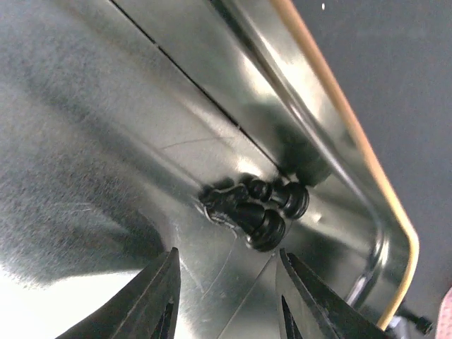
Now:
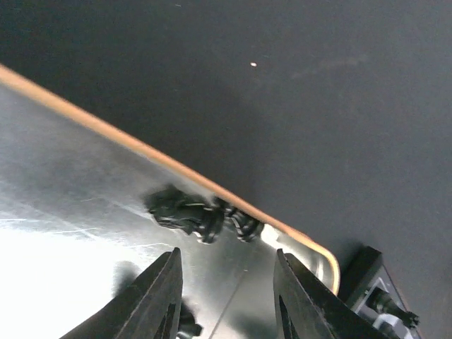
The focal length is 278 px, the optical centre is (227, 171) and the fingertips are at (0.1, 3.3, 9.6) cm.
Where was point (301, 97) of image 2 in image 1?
[360, 61]
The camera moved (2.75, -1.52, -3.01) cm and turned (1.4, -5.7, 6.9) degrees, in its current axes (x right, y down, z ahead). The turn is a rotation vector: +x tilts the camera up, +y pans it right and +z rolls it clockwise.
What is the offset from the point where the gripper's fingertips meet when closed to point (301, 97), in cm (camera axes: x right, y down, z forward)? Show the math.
In image 1: (360, 61)
Lens distortion: small
Without the rotation = (360, 61) rotated by (-1.4, 5.7, -6.9) degrees = (379, 46)
Disparity in x = 379 - 301 = 78 px
Pixels from centre = 379 - 227 = 152 px
Depth = (focal length · move right - pixels from centre · move ahead) / disparity = (278 · 2.75 - 152 · (-3.01)) / 78 = (764.5 - (-457.52)) / 78 = 1222.02 / 78 = 15.7 cm
Right of the camera = (x - centre x) · depth / focal length = (301 - 227) · 15.7 / 278 = 4.2 cm
Down from the camera = (y - centre y) · depth / focal length = (97 - 171) · 15.7 / 278 = -4.2 cm
From the fingertips = (right, down, depth) - fingertips = (4.2, -4.2, 15.7) - (0.1, 3.3, 9.6) = (4.1, -7.5, 6.1) cm
Would closing now pinch that exact spot? no
